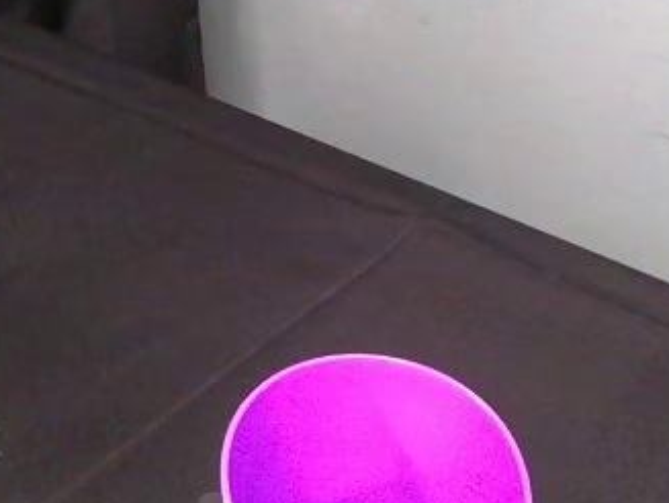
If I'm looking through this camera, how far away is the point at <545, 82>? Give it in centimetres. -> around 74.3 cm
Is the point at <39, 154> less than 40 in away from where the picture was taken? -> yep
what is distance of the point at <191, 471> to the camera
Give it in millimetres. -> around 340 mm
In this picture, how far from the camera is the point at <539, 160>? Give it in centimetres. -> around 78.5 cm
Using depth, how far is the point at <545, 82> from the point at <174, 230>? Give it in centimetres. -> around 41.0 cm
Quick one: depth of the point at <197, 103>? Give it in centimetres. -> around 63.3 cm
